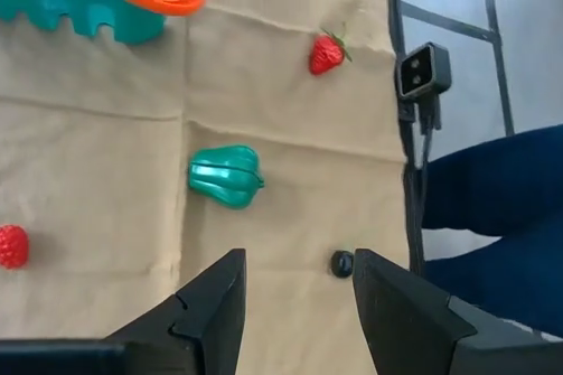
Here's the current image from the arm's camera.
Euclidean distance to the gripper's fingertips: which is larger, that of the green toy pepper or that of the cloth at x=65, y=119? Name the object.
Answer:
The cloth
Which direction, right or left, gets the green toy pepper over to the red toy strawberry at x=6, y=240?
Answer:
Left
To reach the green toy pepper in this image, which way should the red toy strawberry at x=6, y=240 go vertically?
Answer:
Up
